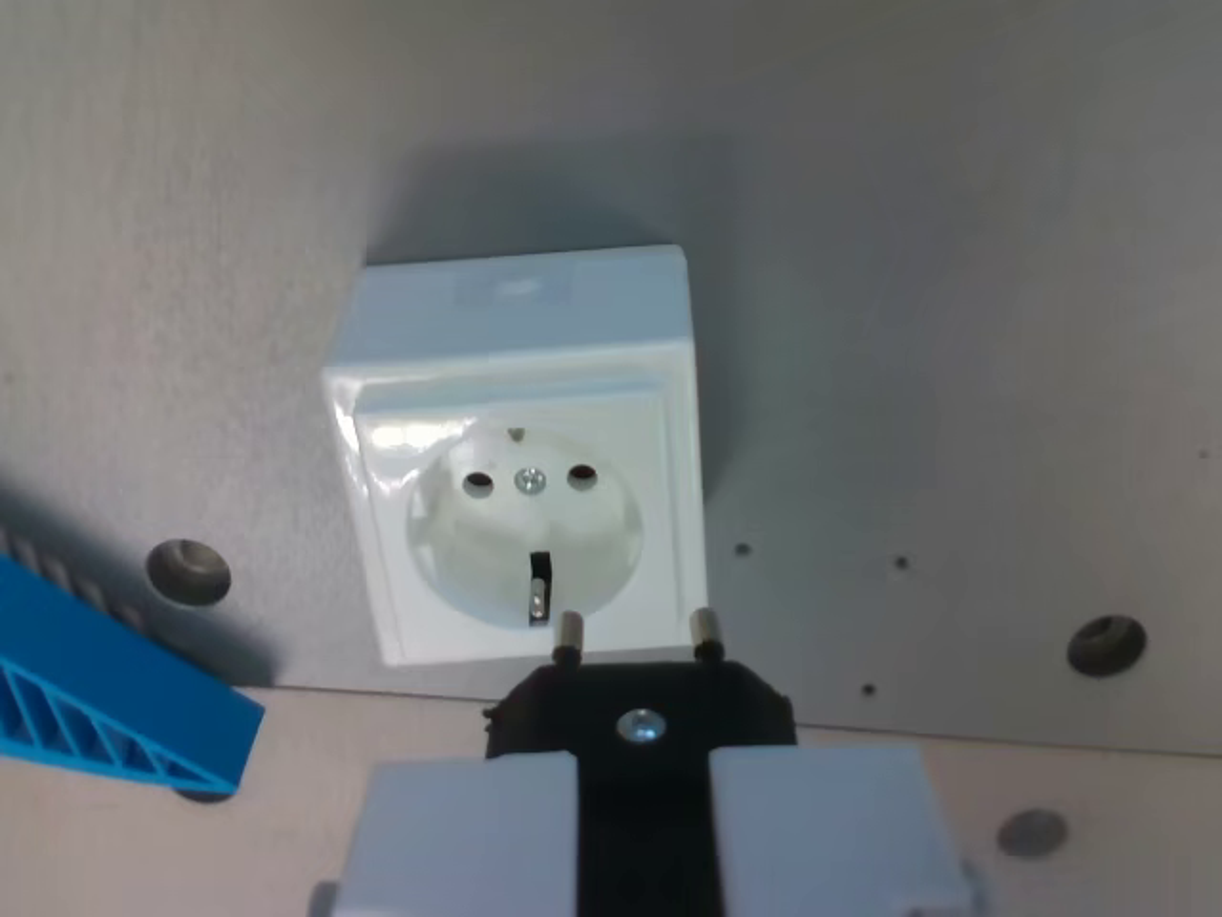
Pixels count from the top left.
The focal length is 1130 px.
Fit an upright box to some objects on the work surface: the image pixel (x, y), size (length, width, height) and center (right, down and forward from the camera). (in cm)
white power socket: [503, 425]; [6.0, 6.0, 5.1]; [-1.4, -0.3, 21.5] cm

